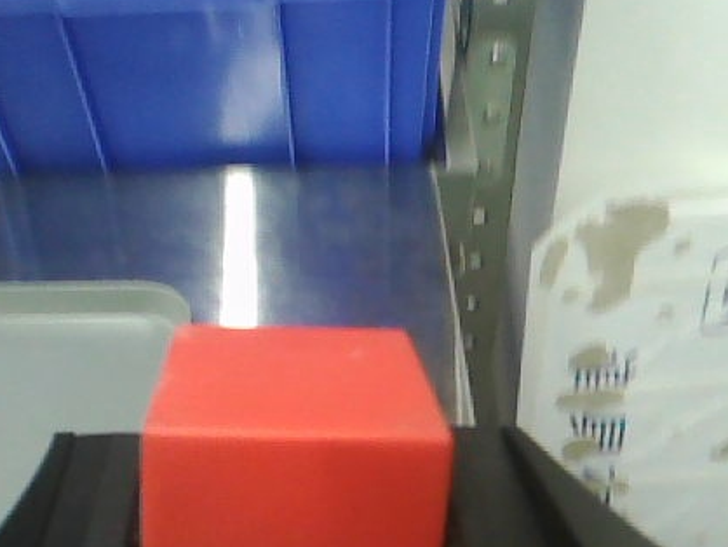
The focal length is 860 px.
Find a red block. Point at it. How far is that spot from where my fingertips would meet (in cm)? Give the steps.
Where the fingertips would meet: pixel (287, 469), depth ≈ 12.0 cm
Red block: pixel (298, 441), depth ≈ 8.5 cm
Ahead = object depth - fingertip depth = 8.5 - 12.0 = -3.5 cm
Right of the fingertips ≈ 0.1 cm
Down from the fingertips ≈ -1.2 cm
Straight-line distance = √(ahead² + right² + down²) = √((-3.5)² + 0.1² + (-1.2)²) = 3.7 cm
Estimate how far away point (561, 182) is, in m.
0.79
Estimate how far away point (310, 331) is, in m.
0.12
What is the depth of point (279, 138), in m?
0.57
